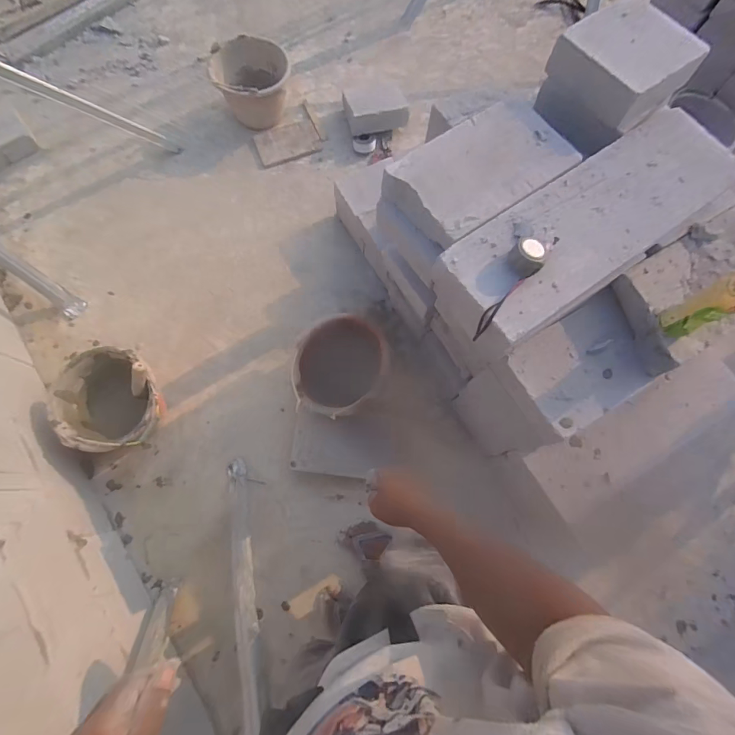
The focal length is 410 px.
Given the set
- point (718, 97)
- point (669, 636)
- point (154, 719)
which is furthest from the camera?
point (718, 97)

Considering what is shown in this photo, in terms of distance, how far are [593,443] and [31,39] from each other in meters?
2.613

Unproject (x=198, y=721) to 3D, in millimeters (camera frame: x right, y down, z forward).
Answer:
(-403, 844, 971)

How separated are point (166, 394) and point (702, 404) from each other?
1533mm

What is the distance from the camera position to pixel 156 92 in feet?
5.583

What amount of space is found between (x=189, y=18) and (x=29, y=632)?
232.1 cm

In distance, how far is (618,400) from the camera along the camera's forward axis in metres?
0.797

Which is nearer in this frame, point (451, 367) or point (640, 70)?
point (640, 70)

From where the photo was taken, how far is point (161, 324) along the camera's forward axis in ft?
4.562

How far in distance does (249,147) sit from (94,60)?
832 millimetres

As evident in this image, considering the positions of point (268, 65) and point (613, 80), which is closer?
point (613, 80)

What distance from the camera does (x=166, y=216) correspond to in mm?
1515

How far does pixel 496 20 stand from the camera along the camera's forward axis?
1.848 metres

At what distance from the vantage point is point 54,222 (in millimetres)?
1487

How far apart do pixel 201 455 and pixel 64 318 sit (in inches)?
26.90

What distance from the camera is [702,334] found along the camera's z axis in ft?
2.489

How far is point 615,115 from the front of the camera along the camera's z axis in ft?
2.531

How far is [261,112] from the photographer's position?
151.4 cm

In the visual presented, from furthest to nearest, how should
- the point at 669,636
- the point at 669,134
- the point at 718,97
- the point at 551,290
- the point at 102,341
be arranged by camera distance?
the point at 718,97 > the point at 102,341 > the point at 669,636 > the point at 669,134 > the point at 551,290

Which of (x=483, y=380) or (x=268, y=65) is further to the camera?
(x=268, y=65)

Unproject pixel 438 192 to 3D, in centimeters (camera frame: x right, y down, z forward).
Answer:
(13.0, -32.1, 74.5)

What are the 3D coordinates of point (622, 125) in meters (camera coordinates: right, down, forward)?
(0.493, -0.469, 0.788)

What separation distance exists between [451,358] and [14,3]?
242.3 cm
